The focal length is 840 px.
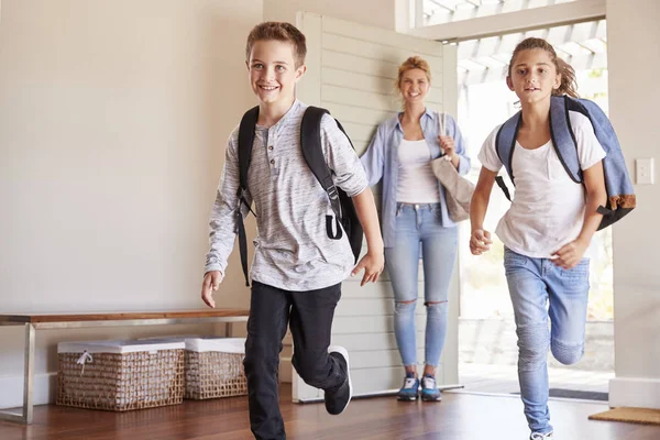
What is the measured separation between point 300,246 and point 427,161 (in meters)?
1.97

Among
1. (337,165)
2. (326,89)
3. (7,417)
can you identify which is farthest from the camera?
(326,89)

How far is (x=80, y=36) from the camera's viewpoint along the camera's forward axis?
4094 millimetres

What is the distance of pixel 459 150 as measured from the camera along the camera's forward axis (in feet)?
13.7

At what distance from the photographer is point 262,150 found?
7.66 feet

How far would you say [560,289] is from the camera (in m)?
2.52

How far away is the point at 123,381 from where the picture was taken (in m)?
3.66

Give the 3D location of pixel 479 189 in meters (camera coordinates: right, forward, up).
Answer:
(0.48, 2.69, 0.10)

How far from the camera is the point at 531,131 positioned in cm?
256

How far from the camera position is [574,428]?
3189 millimetres

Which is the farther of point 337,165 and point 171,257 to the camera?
point 171,257

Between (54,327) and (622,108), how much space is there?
2696mm

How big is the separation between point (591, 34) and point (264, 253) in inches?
195

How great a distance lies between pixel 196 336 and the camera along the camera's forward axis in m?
4.63

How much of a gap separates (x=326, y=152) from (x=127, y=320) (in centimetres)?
176

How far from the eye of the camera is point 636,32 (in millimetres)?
3893

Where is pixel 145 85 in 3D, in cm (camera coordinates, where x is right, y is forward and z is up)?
(-96, 441, 71)

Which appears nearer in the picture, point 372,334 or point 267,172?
point 267,172

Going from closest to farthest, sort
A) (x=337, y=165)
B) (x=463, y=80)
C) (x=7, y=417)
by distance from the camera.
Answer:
(x=337, y=165), (x=7, y=417), (x=463, y=80)

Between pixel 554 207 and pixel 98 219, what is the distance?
8.05 ft

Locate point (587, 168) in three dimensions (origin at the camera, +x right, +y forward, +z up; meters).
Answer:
(0.75, 2.46, 0.15)

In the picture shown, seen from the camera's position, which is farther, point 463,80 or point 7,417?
point 463,80

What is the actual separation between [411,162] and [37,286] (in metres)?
1.86
